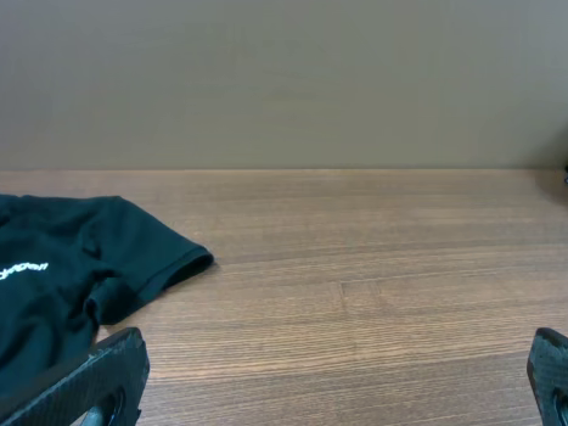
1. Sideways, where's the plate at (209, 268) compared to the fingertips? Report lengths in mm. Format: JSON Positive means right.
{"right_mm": null}
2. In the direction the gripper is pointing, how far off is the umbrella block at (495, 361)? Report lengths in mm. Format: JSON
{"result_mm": null}
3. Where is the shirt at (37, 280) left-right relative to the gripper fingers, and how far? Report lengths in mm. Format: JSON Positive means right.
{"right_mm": -266}
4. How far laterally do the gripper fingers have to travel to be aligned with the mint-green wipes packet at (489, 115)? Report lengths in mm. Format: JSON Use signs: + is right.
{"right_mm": null}
